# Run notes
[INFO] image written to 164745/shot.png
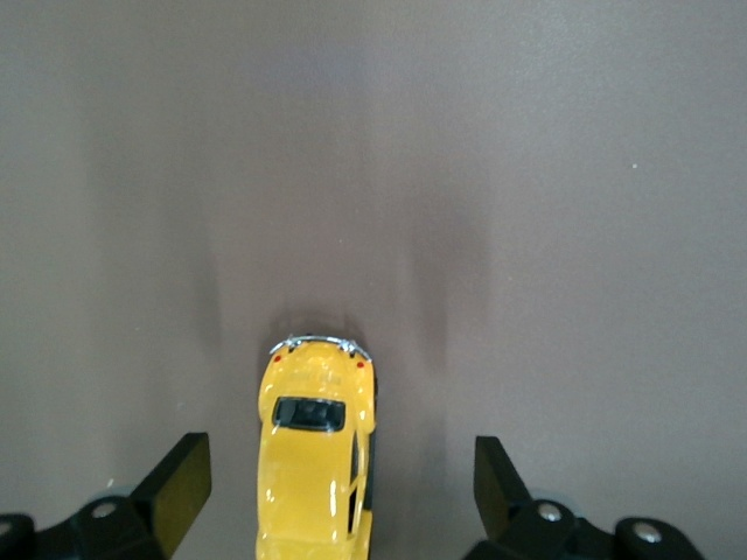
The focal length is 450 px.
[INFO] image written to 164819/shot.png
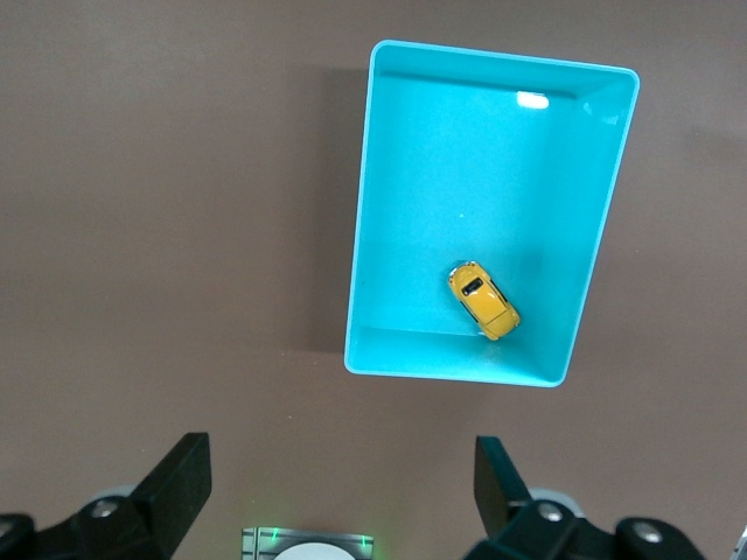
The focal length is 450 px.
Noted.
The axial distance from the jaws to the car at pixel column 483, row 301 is 36.8 cm.
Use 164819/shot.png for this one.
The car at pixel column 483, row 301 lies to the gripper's right.
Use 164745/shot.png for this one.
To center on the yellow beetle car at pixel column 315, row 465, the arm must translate left.
